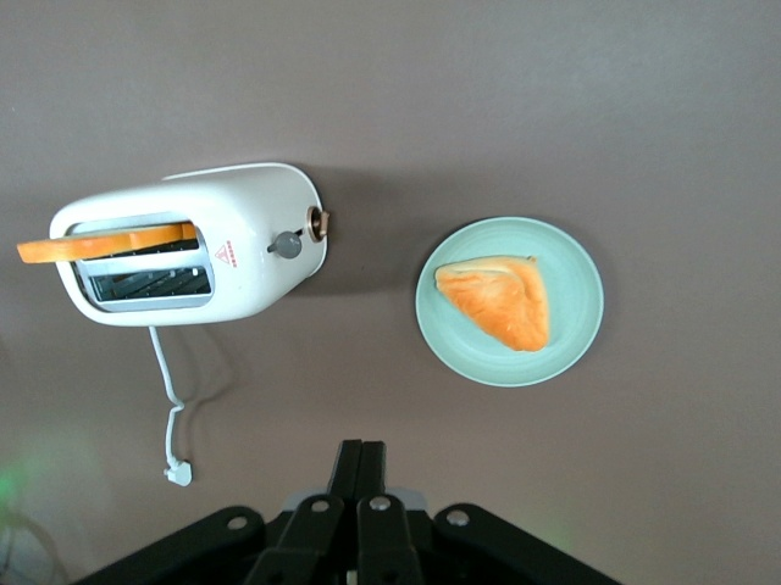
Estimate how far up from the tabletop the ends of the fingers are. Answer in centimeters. 39.2
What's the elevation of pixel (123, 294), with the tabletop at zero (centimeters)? 13.7
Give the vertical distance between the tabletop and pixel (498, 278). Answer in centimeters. 3.6
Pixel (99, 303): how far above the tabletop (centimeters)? 15.7
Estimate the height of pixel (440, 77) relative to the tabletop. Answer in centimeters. 0.0
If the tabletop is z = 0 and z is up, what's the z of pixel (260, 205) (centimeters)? 13.6
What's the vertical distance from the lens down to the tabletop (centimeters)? 51.5
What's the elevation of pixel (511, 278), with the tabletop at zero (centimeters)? 3.5
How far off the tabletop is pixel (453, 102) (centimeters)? 0.0
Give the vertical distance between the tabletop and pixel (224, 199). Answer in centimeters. 15.6
